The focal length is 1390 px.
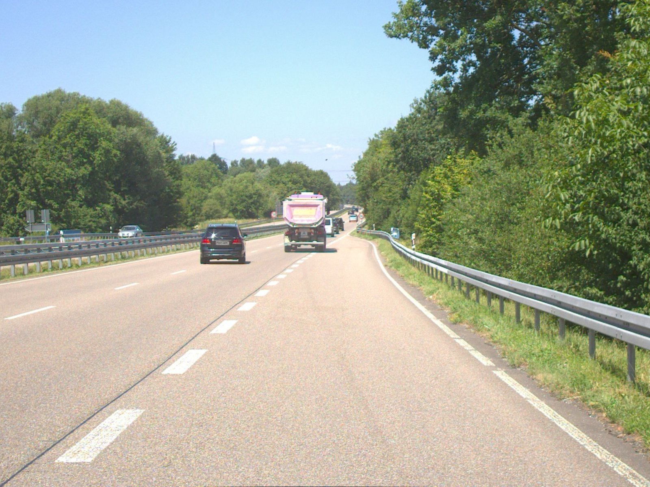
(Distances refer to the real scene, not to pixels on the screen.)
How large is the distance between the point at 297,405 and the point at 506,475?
3.88 m

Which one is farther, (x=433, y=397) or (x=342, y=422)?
(x=433, y=397)

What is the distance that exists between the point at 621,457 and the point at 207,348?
9575 mm

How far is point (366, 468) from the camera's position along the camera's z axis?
913 centimetres

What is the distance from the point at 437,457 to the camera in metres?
9.70

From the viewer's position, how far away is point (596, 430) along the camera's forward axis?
11.0 m

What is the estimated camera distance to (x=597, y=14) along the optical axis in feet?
86.6

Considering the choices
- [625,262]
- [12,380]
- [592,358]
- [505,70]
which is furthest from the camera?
[505,70]

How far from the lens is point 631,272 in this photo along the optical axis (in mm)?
19942

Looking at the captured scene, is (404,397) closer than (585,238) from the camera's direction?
Yes

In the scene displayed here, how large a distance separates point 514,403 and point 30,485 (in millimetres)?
5612

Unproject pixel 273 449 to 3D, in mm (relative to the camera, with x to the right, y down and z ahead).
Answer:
(-369, 1465, 9974)

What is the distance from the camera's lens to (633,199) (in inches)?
750

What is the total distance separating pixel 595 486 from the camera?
341 inches

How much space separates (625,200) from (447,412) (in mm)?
9408

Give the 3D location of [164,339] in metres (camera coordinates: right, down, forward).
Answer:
(-2.31, 1.37, 20.02)

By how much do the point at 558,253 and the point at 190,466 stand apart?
540 inches

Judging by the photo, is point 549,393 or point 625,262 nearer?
point 549,393

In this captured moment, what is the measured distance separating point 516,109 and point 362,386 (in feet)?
78.8

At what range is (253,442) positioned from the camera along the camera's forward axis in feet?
33.4

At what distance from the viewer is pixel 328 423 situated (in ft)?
36.9

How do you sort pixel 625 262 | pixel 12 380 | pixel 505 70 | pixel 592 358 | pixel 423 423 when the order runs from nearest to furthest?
pixel 423 423, pixel 12 380, pixel 592 358, pixel 625 262, pixel 505 70

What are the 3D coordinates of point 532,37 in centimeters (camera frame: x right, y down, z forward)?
(612, -604, 4115)
